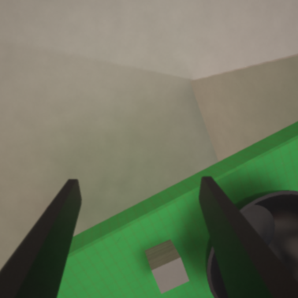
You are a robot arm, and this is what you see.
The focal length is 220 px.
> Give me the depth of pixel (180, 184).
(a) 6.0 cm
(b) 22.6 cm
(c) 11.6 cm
(b)
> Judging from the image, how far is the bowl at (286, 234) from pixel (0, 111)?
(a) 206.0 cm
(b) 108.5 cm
(b)
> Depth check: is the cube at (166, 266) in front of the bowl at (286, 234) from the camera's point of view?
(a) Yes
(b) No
(a)
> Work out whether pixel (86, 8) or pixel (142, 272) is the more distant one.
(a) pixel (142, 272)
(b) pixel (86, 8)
(b)
